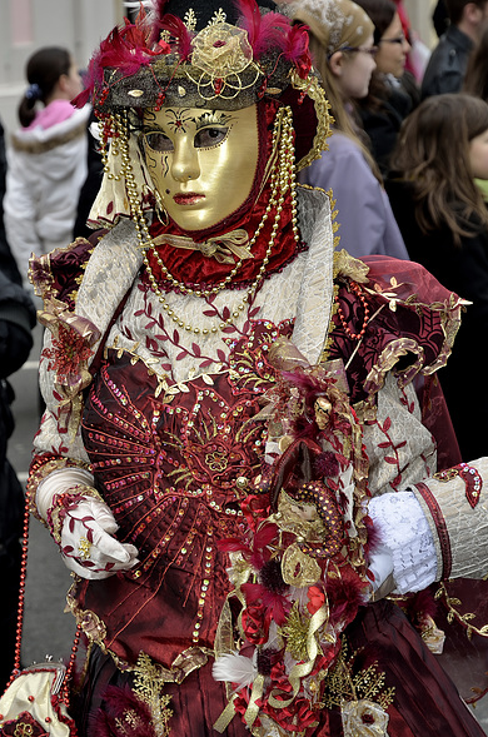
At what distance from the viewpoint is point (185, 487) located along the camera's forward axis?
201 cm

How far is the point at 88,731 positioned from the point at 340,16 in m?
2.43

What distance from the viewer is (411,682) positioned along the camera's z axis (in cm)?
196

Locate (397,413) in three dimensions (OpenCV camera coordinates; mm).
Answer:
(258, 76, 1997)

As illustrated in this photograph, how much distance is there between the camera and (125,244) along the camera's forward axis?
221 cm

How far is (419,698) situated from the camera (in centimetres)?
195

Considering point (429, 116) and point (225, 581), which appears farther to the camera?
point (429, 116)

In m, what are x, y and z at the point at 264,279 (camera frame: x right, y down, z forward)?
(0.04, -0.16, 2.10)

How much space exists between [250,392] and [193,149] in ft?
1.40

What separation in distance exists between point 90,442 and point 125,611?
0.30 meters

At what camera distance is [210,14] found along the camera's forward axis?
6.62ft

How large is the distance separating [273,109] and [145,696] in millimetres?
1026

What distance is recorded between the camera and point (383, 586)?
1.88 metres

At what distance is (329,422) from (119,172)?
2.34 feet

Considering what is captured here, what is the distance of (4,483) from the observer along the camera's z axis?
3276mm

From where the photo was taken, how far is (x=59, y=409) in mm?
2166

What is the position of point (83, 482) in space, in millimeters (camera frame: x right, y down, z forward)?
(-290, 205, 2143)

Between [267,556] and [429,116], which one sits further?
[429,116]

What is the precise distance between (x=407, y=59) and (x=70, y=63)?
2.02 meters

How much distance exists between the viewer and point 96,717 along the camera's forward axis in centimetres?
204

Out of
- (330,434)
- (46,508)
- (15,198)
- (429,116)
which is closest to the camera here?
(330,434)

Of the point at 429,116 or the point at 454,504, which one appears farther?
the point at 429,116

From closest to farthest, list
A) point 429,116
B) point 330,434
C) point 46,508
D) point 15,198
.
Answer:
point 330,434, point 46,508, point 429,116, point 15,198
